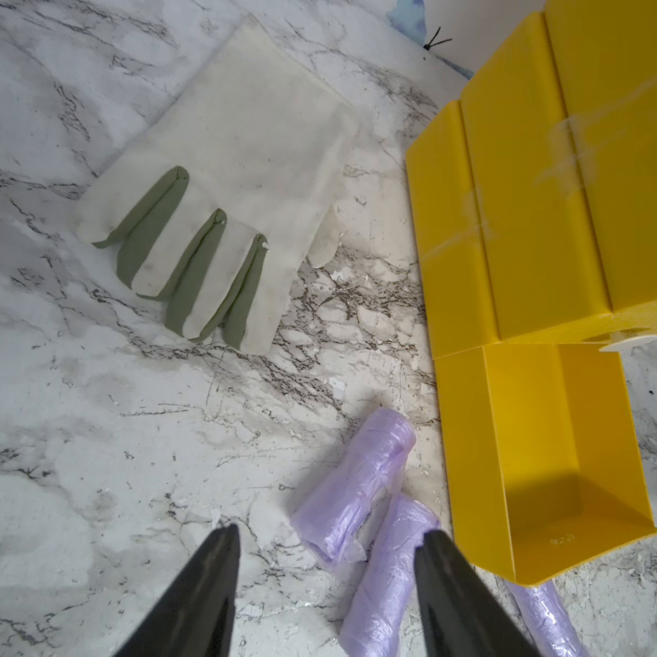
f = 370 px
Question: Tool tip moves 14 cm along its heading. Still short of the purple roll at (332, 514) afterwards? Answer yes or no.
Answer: no

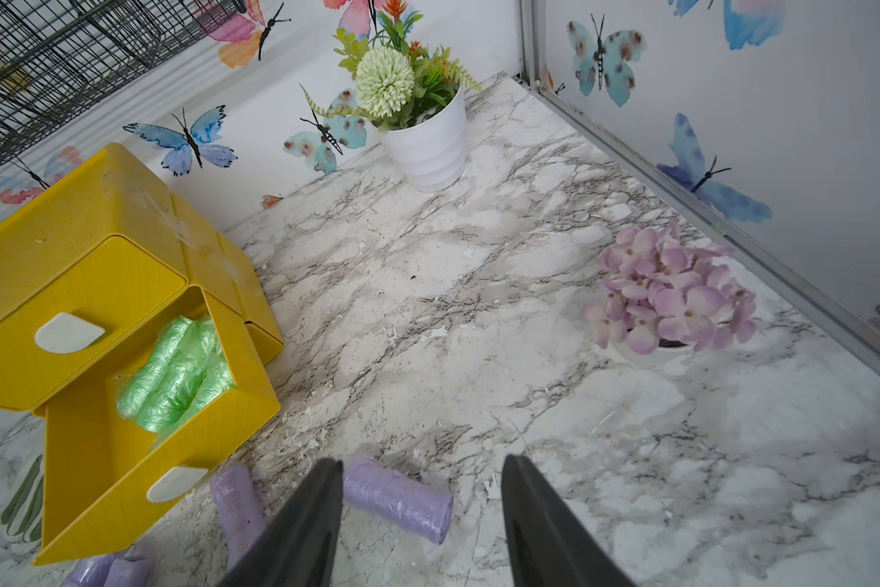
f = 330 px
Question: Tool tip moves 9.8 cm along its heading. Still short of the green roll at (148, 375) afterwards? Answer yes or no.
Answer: yes

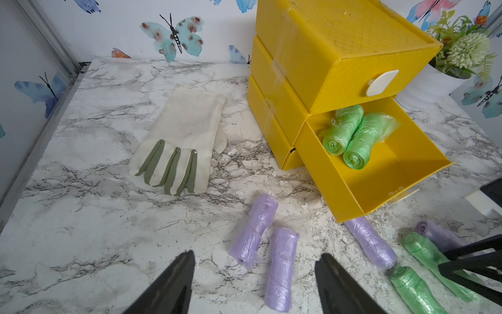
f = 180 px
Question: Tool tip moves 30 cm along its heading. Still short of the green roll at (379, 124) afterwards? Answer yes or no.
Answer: no

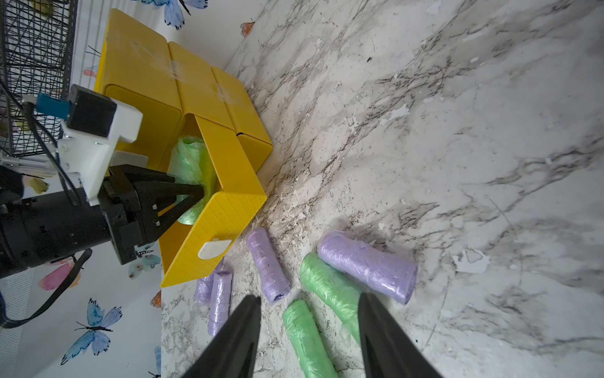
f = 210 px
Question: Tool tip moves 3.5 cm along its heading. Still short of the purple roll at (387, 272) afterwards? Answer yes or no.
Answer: yes

